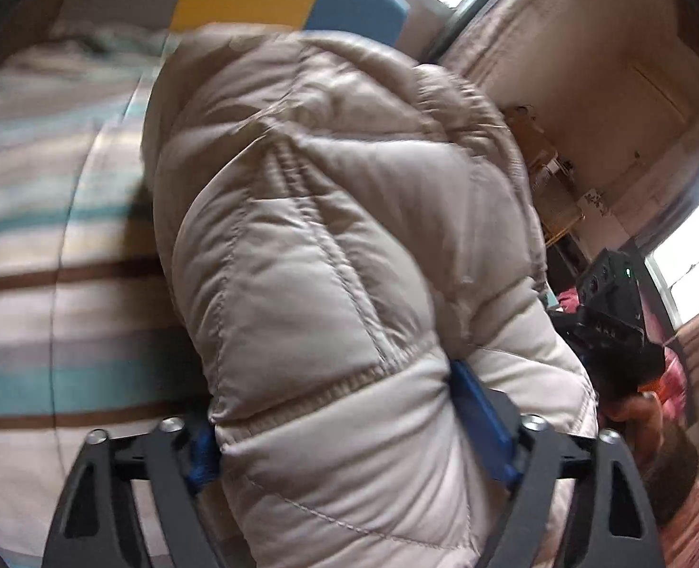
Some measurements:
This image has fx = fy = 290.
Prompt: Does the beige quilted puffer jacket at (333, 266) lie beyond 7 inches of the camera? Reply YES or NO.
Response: NO

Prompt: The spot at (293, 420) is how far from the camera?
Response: The depth is 7.2 centimetres.

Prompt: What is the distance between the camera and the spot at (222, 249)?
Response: Somewhere near 8.8 centimetres.

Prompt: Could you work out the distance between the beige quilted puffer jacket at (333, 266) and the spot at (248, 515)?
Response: Somewhere around 8.4 centimetres.

